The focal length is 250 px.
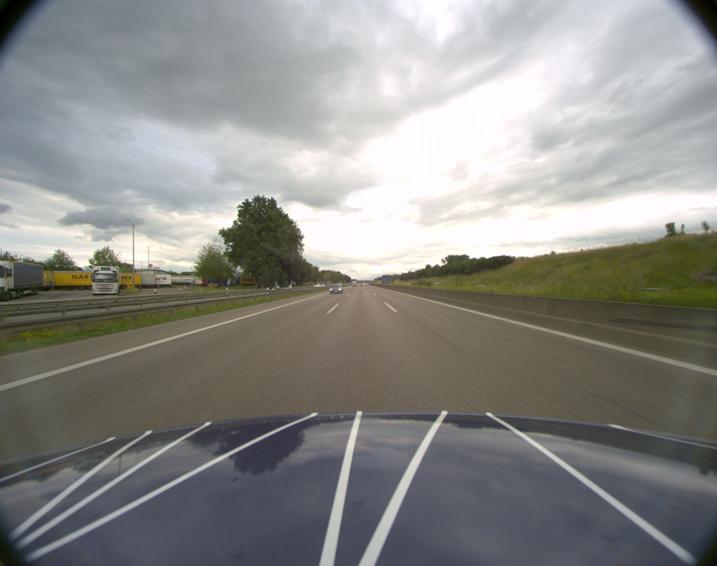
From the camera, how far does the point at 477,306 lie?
13.3 m

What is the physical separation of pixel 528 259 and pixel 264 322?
7760 cm

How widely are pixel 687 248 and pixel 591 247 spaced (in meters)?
17.7

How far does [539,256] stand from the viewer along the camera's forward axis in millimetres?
65343

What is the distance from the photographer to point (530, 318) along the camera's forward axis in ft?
29.7

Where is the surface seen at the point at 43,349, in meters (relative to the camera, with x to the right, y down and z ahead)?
(-8.77, 1.77, 6.98)

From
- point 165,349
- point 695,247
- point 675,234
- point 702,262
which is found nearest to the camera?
point 165,349

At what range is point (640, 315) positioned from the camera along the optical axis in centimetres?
558

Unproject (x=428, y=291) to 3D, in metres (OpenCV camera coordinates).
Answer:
(6.40, 0.53, 23.53)

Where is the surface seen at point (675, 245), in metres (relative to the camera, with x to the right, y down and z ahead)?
(44.65, -5.68, 35.65)

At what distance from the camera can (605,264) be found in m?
43.1

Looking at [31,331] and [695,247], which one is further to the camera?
[695,247]

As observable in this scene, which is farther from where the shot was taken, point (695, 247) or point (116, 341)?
point (695, 247)

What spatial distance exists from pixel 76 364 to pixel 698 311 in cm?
1307

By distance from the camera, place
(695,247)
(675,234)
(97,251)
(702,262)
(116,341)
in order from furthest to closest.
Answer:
(97,251)
(675,234)
(695,247)
(702,262)
(116,341)

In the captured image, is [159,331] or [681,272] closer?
[159,331]

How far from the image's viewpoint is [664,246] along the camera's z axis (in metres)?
37.0

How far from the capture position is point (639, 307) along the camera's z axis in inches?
234

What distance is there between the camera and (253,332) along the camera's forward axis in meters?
8.94

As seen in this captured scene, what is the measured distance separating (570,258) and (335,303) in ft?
190

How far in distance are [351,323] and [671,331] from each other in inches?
334

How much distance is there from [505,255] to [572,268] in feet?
94.4

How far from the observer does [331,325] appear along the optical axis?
398 inches
